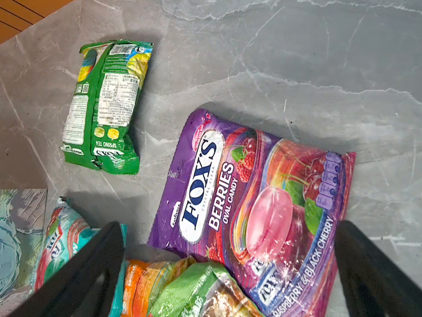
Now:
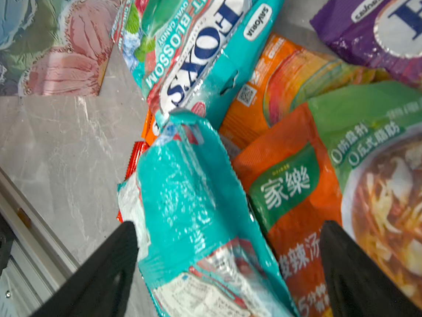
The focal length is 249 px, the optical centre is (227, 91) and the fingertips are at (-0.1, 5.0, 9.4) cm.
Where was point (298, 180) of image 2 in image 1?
out of view
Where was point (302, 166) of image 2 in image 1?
out of view
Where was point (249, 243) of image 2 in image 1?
out of view
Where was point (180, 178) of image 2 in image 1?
out of view
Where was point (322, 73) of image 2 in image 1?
[158, 280]
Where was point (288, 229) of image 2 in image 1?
out of view
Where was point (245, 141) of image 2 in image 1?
out of view
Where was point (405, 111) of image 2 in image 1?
[201, 283]
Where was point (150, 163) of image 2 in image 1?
out of view
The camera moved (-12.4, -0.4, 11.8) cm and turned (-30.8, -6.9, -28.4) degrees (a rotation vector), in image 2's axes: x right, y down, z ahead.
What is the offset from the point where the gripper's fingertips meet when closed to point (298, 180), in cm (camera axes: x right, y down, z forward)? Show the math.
In image 1: out of view, so can't triangulate
Depth by eye ~ 13.5 cm
Right of the camera ~ 3.9 cm
Down from the camera ~ 4.5 cm
Offset = (right, down, depth) - fingertips = (3.9, 4.5, 13.5) - (-0.1, 5.0, 9.4) = (4.0, -0.5, 4.1) cm
Between the fingers? no
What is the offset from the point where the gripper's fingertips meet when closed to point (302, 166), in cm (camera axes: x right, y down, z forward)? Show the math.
In image 1: out of view, so can't triangulate
Depth by eye ~ 13.7 cm
Right of the camera ~ 4.1 cm
Down from the camera ~ 3.9 cm
Offset = (right, down, depth) - fingertips = (4.1, 3.9, 13.7) - (-0.1, 5.0, 9.4) = (4.2, -1.1, 4.3) cm
Between the fingers? no
